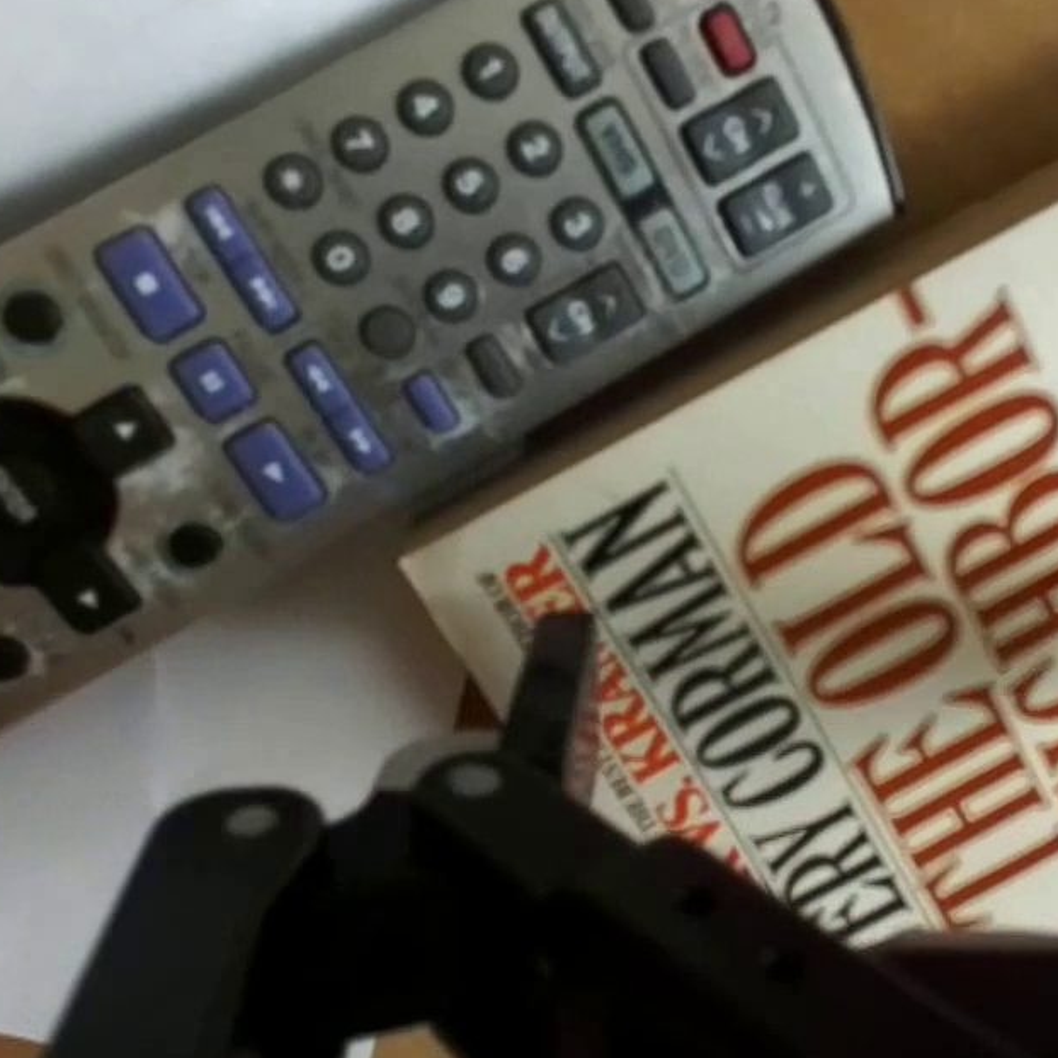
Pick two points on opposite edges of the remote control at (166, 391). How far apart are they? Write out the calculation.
Physical span ≈ 5.0 cm
Opposite edges: (65, 209), (269, 577)
Span in pixels = √((269 - 65)² + (577 - 209)²) = 421 px
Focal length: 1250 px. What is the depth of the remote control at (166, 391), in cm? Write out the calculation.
Depth = focal length · physical span / span in pixels = 1250 · 5.0 / 421 = 14.8 cm
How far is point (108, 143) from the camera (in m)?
0.155
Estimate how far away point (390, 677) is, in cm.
18.3
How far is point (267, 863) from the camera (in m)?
0.101
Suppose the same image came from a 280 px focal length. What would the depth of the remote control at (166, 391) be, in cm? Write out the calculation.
Depth = focal length · physical span / span in pixels = 280 · 5.0 / 421 = 3.3 cm
